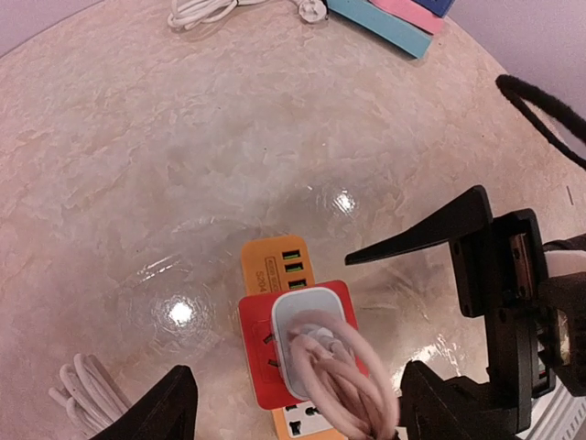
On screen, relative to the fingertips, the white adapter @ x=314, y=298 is higher.
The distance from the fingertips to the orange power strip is 14 centimeters.
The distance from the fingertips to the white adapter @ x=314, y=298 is 4 centimeters.
